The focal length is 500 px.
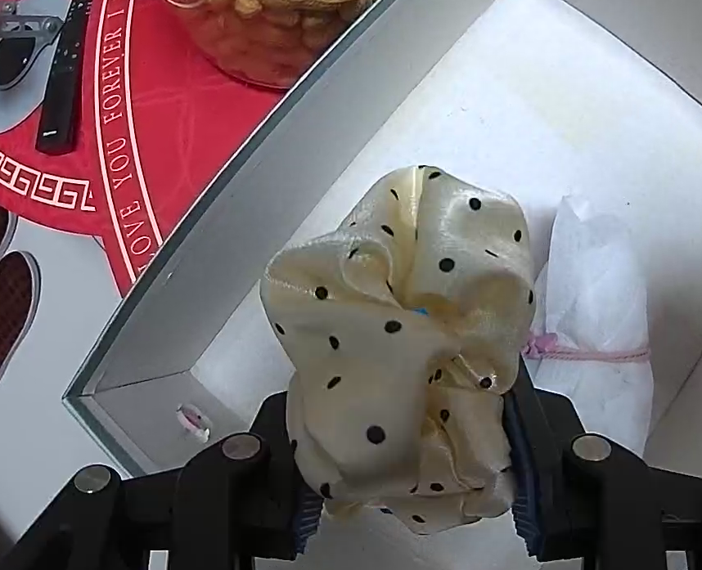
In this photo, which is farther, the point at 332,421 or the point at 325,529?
the point at 325,529

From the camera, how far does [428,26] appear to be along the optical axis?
185 mm

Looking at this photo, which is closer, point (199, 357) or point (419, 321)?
point (419, 321)

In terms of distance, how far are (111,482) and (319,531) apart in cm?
13.4

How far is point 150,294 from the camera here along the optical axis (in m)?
0.15

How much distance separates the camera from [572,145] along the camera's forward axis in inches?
8.72

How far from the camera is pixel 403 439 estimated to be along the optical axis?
0.247 ft

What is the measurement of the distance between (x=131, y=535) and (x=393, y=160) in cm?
19.9

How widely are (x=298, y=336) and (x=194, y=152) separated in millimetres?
191

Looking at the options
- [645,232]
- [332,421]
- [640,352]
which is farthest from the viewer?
[645,232]

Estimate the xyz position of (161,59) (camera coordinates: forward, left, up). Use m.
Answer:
(0.254, 0.113, 0.124)

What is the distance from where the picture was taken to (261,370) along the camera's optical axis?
236 millimetres

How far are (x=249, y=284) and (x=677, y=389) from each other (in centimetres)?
21.4

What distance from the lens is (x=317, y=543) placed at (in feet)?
0.58

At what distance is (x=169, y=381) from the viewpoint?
0.21m

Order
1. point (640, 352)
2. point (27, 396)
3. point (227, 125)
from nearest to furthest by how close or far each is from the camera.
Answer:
point (640, 352), point (227, 125), point (27, 396)

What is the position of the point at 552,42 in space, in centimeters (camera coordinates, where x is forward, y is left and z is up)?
(22.5, -10.3, 12.6)

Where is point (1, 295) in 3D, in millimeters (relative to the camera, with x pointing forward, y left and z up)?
(693, 583, -37)

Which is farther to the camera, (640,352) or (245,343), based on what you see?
(245,343)

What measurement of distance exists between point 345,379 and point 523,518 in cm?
3.9

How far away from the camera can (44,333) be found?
0.74 m

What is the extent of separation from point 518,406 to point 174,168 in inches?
8.57

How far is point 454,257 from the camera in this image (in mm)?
85
